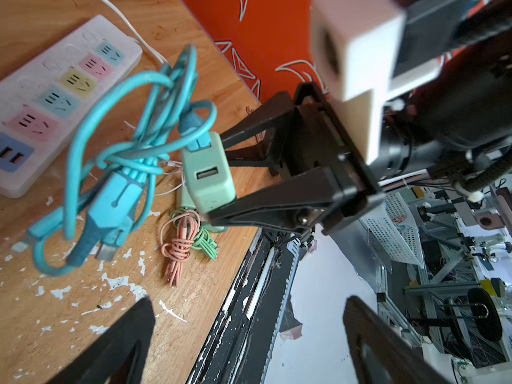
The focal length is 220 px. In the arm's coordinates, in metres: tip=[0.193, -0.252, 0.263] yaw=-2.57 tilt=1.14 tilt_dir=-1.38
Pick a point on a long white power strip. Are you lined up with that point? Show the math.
Long white power strip: pixel (5, 135)
Spot straight below the gripper: (117, 319)
Gap right in the image ≈ -0.160 m
Gap up in the image ≈ 0.160 m
Image right, in the arm's axes = (cos(yaw), sin(yaw)) = (cos(-2.57), sin(-2.57)) = (-0.841, -0.541)
Image up, in the arm's axes = (-sin(yaw), cos(yaw)) = (0.541, -0.841)
Move = gap right × image right + gap up × image up = -0.160 × (-0.841, -0.541) + 0.160 × (0.541, -0.841) = (0.221, -0.048) m
New position = tip + move = (0.193, -0.252) + (0.221, -0.048) = (0.414, -0.300) m
Distance to move = √(0.221² + (-0.048)²) = 0.226 m
Lined up (within 0.02 m)? 0.226 ≥ 0.02, so no
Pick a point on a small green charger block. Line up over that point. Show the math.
Small green charger block: pixel (210, 187)
Spot straight below the gripper: (117, 319)
Gap right in the image ≈ -0.018 m (measured parallel to the ground, though from here the point appears right of the landing spot)
Gap up in the image ≈ 0.055 m
Image right, in the arm's axes = (cos(yaw), sin(yaw)) = (cos(-2.57), sin(-2.57)) = (-0.841, -0.541)
Image up, in the arm's axes = (-sin(yaw), cos(yaw)) = (0.541, -0.841)
Move = gap right × image right + gap up × image up = -0.018 × (-0.841, -0.541) + 0.055 × (0.541, -0.841) = (0.045, -0.037) m
New position = tip + move = (0.193, -0.252) + (0.045, -0.037) = (0.238, -0.289) m
Distance to move = √(0.045² + (-0.037)²) = 0.058 m
Already lined up (within 0.02 m)? 0.058 ≥ 0.02, so no
